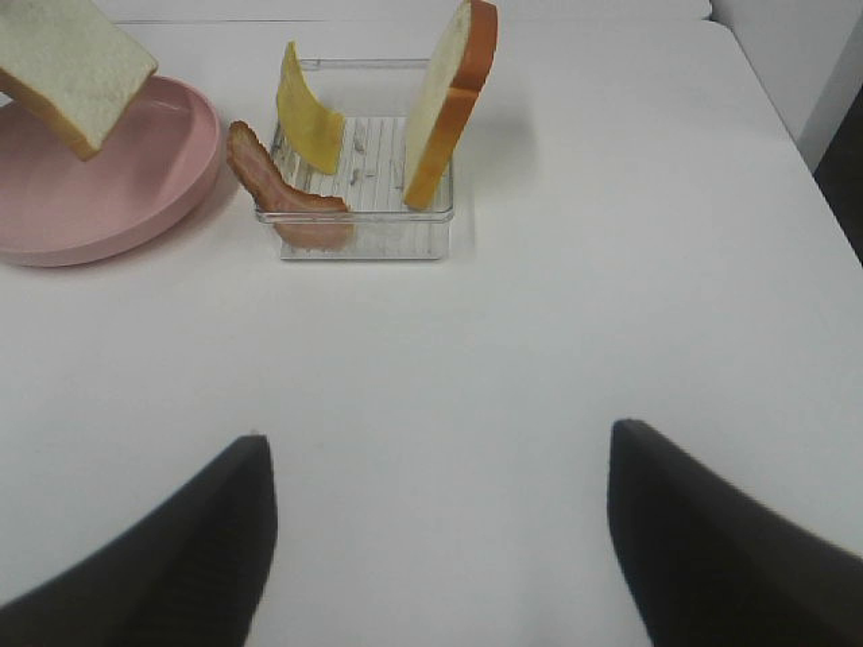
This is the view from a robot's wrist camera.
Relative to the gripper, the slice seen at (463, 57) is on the right.
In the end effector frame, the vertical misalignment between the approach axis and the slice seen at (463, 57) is 6.3 cm up.
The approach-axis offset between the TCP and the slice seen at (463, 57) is 32.3 cm.
